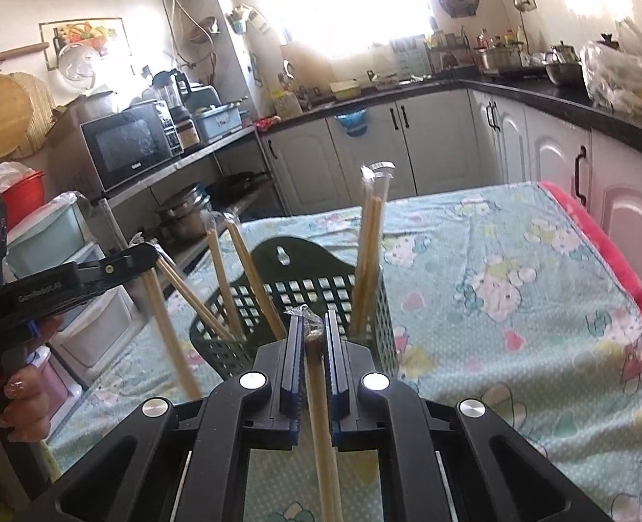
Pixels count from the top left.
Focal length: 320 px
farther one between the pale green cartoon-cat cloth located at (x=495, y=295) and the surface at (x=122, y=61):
The surface at (x=122, y=61)
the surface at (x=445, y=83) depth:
137.9 centimetres
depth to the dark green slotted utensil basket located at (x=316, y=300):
28.7 centimetres
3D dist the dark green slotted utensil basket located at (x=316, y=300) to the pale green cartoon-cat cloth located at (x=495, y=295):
22.5 centimetres
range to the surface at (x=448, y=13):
149.4 centimetres
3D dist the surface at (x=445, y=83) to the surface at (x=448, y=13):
75.5 centimetres
